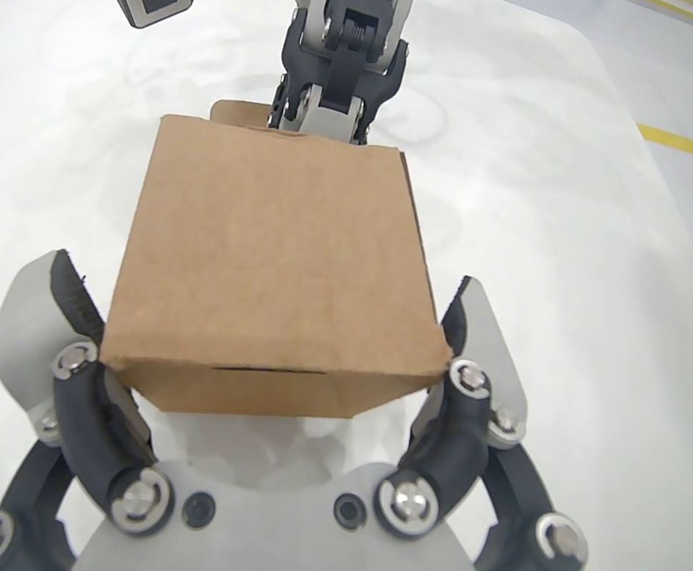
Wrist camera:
the box seen at (277, 259) depth value: 9.1 cm
the spot at (198, 358) depth from viewpoint: 7.6 cm
viewer distance to the spot at (481, 251): 22.7 cm
distance between the spot at (528, 460) and the box seen at (277, 259): 7.5 cm
distant one of the spot at (592, 557), the spot at (528, 460): The spot at (592, 557)
the spot at (174, 135) camera range: 9.9 cm
depth of the spot at (505, 488): 8.3 cm
